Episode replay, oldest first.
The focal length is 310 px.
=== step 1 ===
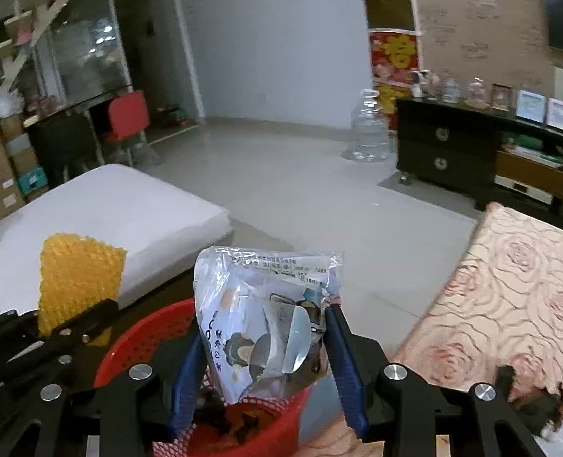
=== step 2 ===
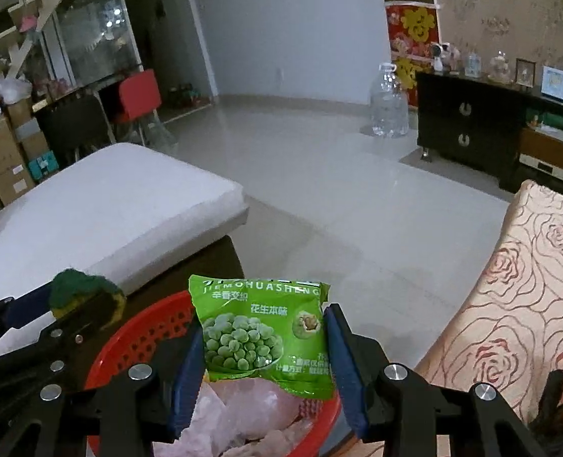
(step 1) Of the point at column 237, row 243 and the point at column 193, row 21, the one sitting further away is the point at column 193, row 21.
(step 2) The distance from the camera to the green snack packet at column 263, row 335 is 0.1m.
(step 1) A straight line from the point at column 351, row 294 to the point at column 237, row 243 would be 0.5m long.
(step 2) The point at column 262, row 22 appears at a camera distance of 2.3m.
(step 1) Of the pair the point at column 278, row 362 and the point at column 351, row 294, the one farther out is the point at column 351, row 294.
